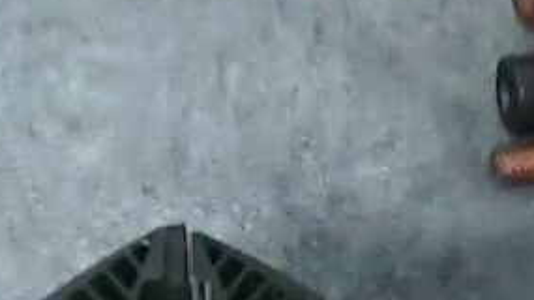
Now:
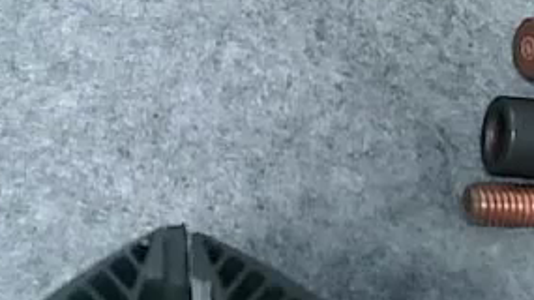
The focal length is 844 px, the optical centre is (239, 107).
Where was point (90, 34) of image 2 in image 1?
[99, 88]
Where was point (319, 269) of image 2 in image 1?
[359, 264]
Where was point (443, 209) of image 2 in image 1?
[472, 180]
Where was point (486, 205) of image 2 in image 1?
[512, 168]
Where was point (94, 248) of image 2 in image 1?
hidden
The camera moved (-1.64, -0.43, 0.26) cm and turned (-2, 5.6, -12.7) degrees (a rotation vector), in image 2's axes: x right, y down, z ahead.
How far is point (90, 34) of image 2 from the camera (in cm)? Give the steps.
In image 1: (99, 88)
Lens distortion: small
With the camera's turn undone = (99, 88) rotated by (2, -5.6, 12.7) degrees = (24, 18)
Shift in x = 24 - 90 = -66 px
Pixels from centre = 24 - 239 = -215 px
Depth = (focal length * move right - pixels from centre * move ahead) / shift = (844 * (-1.64) - (-215) * 0.26) / (-66) = (-1384.16 - (-55.9)) / (-66) = -1328.26 / (-66) = 20.1 cm
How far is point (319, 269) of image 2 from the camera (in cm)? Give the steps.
In image 1: (359, 264)
Lens distortion: small
With the camera's turn undone = (359, 264) rotated by (2, -5.6, 12.7) degrees = (242, 246)
Shift in x = 242 - 319 = -77 px
Pixels from centre = 242 - 239 = 3 px
Depth = (focal length * move right - pixels from centre * move ahead) / shift = (844 * (-1.64) - 3 * 0.26) / (-77) = (-1384.16 - 0.78) / (-77) = -1384.94 / (-77) = 18.0 cm
